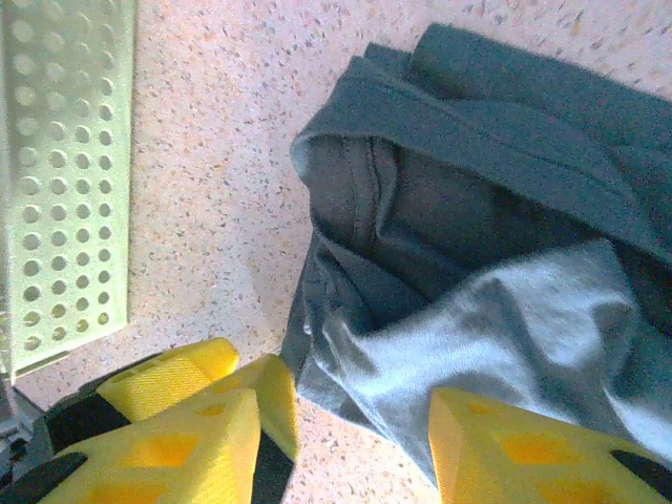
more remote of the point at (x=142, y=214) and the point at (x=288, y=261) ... point at (x=142, y=214)
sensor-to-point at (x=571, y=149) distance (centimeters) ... 14.2
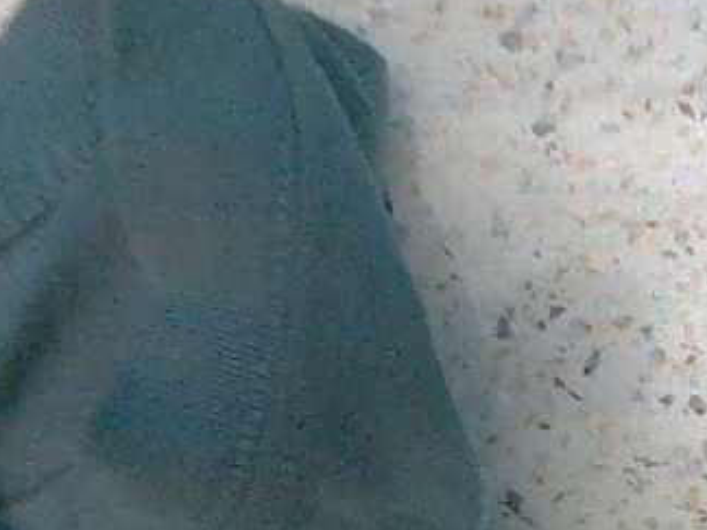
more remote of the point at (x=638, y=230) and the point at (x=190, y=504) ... point at (x=638, y=230)
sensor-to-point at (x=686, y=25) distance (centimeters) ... 15.7
